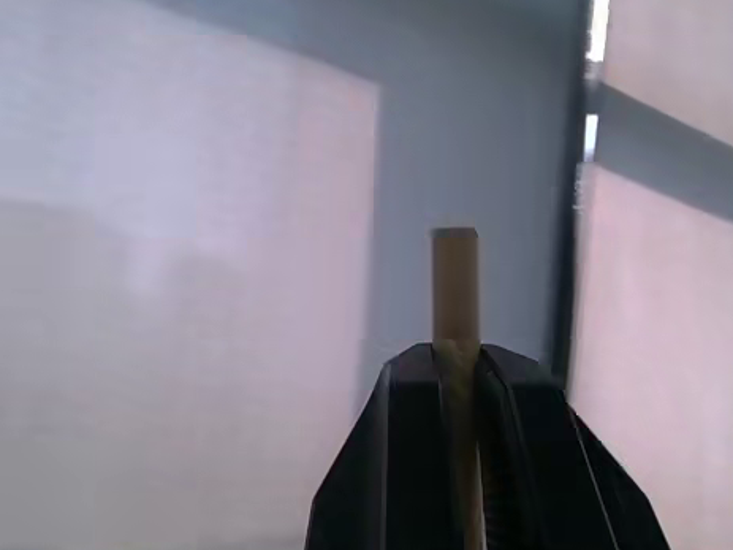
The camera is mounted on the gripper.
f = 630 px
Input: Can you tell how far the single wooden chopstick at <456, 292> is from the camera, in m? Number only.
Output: 0.101
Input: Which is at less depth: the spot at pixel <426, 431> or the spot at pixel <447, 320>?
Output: spot at pixel <426, 431>
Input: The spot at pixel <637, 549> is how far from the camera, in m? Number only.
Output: 0.059
